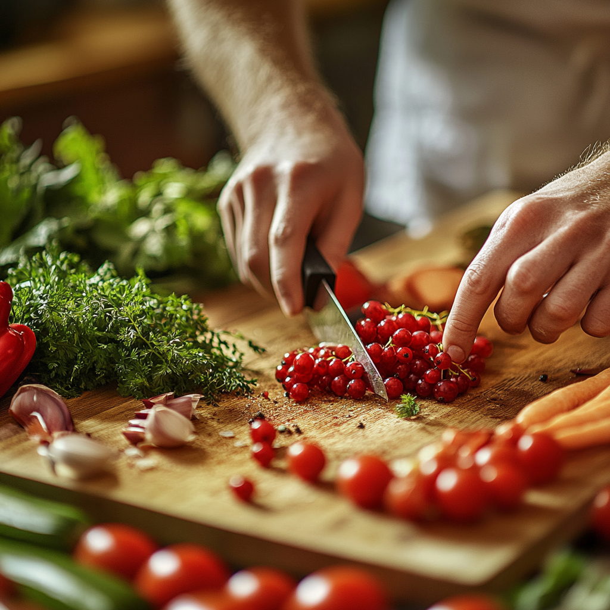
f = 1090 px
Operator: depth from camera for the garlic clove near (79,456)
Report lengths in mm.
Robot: 504 millimetres.
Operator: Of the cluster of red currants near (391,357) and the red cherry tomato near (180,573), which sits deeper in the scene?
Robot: The cluster of red currants.
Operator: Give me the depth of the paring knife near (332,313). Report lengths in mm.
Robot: 633 millimetres.
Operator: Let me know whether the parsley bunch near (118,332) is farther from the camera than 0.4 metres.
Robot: Yes.
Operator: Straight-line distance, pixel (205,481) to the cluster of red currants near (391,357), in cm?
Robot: 13.3 centimetres.
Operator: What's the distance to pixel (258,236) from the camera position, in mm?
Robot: 680 millimetres.
